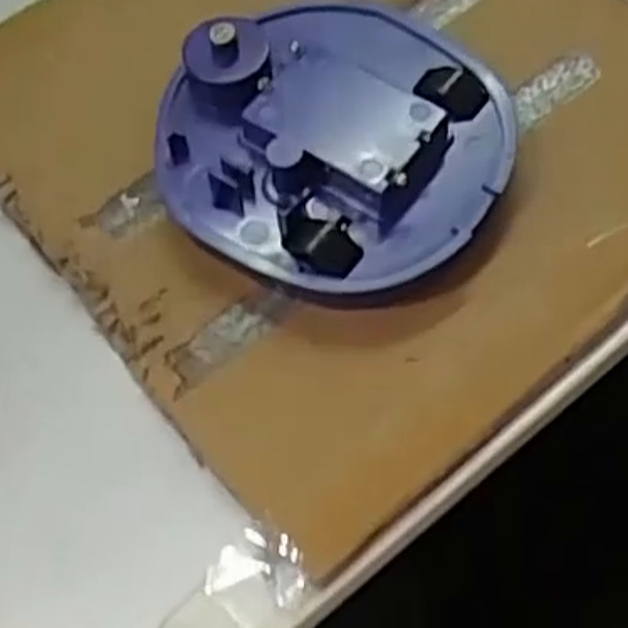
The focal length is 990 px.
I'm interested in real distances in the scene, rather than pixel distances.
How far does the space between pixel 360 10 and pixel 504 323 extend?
0.387ft

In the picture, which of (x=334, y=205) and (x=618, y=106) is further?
(x=618, y=106)

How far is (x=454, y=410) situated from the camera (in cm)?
28.1

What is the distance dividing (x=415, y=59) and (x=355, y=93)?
3.0 centimetres

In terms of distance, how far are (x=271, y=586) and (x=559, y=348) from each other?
0.107 metres

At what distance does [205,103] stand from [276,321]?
7.6cm

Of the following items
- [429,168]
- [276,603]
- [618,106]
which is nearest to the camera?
[276,603]

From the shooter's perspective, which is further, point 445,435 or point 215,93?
point 215,93

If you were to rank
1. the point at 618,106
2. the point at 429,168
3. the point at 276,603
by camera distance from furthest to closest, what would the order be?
the point at 618,106 → the point at 429,168 → the point at 276,603

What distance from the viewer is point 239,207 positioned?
30.0cm

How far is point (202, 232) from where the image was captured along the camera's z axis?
300mm

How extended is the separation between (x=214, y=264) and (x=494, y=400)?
0.093 metres

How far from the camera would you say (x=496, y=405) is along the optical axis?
28.3cm

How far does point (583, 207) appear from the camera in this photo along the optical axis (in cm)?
30.8

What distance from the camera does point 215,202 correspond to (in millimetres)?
300

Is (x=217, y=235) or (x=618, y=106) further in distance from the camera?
(x=618, y=106)

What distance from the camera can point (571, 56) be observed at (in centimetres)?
33.6

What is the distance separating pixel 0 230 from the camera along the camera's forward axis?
32.4 centimetres

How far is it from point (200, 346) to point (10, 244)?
3.06 inches

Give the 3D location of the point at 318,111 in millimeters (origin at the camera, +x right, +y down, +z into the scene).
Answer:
(1, -62, 301)

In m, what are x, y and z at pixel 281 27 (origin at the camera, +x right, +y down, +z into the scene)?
(-0.011, -0.092, 0.316)

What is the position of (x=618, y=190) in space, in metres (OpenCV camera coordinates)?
(0.097, -0.039, 0.310)

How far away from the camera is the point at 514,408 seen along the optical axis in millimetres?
284
